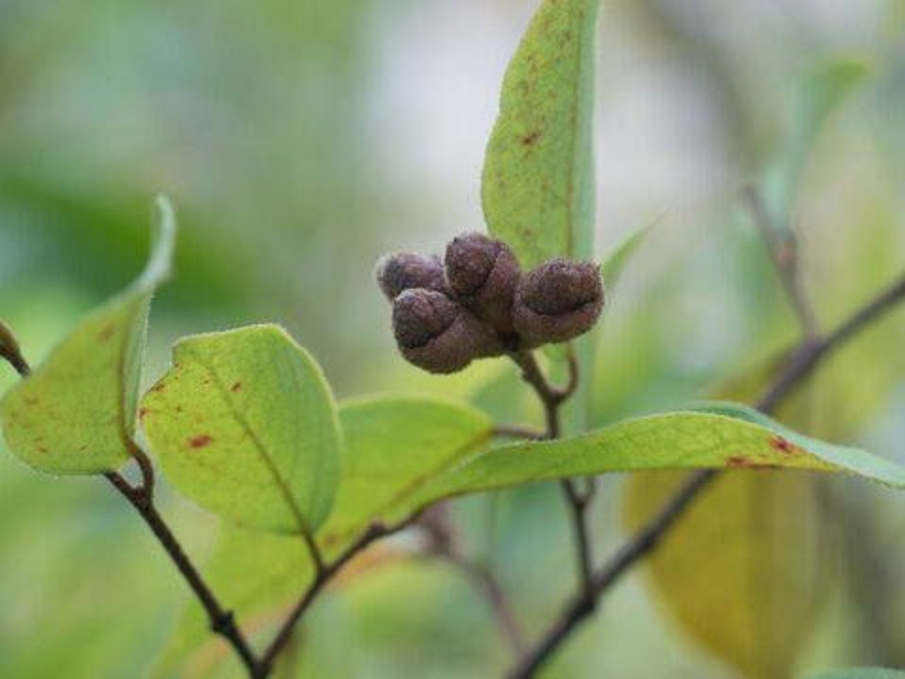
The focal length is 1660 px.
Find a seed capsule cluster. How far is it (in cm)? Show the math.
Position in the image: (483, 302)
Endpoints: (393, 306), (602, 297)
Size in the image = sqrt((602 - 393)^2 + (306 - 297)^2) = 209 px
Actual size: about 1.5 cm
Depth = focal length * actual size / size in the image = 1660 * 1.5 / 209 = 11.9 cm
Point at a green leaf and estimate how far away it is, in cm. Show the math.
Position in the image: (247, 429)
Endpoints: (180, 342), (321, 523)
Size in the image = sqrt((321 - 180)^2 + (523 - 342)^2) = 229 px
Actual size: about 1.8 cm
Depth = focal length * actual size / size in the image = 1660 * 1.8 / 229 = 13.0 cm
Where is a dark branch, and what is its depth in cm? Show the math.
Position in the image: (555, 432)
Endpoints: (532, 353), (592, 600)
Size in the image = sqrt((592 - 532)^2 + (600 - 353)^2) = 254 px
Actual size: about 2.1 cm
Depth = focal length * actual size / size in the image = 1660 * 2.1 / 254 = 13.7 cm
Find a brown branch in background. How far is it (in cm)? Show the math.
Position in the image: (783, 261)
Endpoints: (749, 183), (815, 338)
Size in the image = sqrt((815 - 749)^2 + (338 - 183)^2) = 168 px
Actual size: about 1.9 cm
Depth = focal length * actual size / size in the image = 1660 * 1.9 / 168 = 18.8 cm
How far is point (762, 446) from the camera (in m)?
0.12
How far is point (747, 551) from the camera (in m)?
0.19
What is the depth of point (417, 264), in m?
0.13
